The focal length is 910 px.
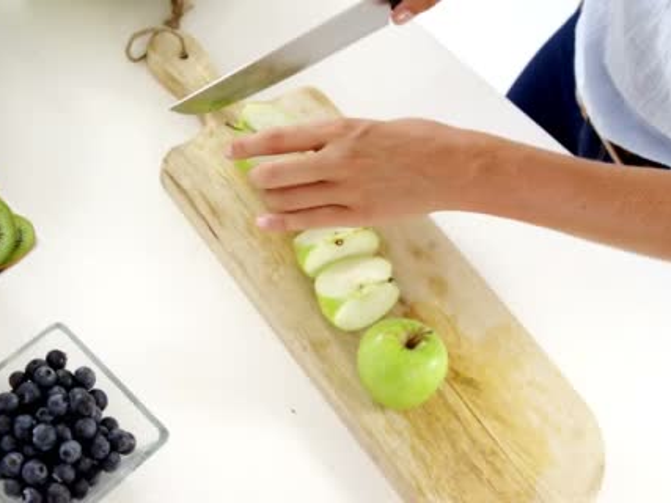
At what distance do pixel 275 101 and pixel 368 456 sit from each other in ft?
1.42

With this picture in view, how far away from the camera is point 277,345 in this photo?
0.97 metres

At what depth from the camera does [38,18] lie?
3.58 feet

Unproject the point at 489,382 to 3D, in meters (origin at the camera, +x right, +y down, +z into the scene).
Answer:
(0.16, 0.14, 0.97)

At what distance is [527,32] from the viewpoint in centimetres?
208

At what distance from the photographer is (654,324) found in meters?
1.06

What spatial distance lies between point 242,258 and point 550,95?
524mm

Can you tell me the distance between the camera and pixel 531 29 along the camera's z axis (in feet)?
6.85

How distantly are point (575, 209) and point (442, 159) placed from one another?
137mm

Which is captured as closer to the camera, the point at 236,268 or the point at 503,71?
the point at 236,268

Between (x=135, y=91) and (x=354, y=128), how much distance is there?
0.30 metres

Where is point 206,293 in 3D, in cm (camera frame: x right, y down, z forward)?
(-14, 5, 98)

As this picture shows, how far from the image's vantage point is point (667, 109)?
0.93m

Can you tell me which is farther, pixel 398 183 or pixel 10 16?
pixel 10 16

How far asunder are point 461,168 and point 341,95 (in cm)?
29

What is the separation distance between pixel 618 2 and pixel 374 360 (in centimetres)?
43

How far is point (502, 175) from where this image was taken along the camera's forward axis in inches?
34.3

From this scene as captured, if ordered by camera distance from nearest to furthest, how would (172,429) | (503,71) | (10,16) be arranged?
(172,429) < (10,16) < (503,71)

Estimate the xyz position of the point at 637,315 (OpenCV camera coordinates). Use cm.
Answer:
(34, 7, 106)

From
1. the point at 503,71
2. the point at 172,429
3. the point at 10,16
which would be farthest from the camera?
the point at 503,71

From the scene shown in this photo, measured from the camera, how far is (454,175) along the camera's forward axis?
2.91 feet

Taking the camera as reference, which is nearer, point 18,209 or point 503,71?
point 18,209

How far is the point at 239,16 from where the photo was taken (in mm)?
1162
